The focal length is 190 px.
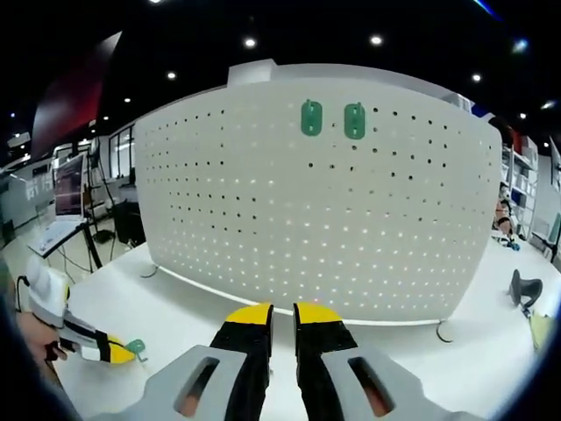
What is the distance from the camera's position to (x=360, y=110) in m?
0.180

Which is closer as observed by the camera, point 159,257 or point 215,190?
point 215,190

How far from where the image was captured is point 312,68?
2101mm

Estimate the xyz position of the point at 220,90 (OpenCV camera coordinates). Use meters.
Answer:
(-0.093, -0.186, 0.217)

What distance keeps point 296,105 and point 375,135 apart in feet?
0.336

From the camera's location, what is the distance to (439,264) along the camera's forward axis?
0.202 m

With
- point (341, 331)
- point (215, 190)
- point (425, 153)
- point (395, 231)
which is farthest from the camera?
point (215, 190)

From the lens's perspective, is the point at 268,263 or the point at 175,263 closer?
the point at 268,263

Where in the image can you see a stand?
(91,245)

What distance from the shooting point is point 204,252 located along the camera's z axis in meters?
0.317

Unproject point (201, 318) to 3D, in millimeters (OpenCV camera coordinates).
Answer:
(-147, 184, 274)

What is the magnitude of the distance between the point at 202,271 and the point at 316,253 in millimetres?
231

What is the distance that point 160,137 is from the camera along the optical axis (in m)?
0.272

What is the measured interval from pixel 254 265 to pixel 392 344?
275 millimetres

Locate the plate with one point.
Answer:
[316,210]

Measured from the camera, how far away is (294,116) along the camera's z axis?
205 millimetres

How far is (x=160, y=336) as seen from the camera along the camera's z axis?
0.213 meters

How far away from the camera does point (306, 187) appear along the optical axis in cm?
23.0

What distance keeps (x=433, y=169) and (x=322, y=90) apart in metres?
0.172
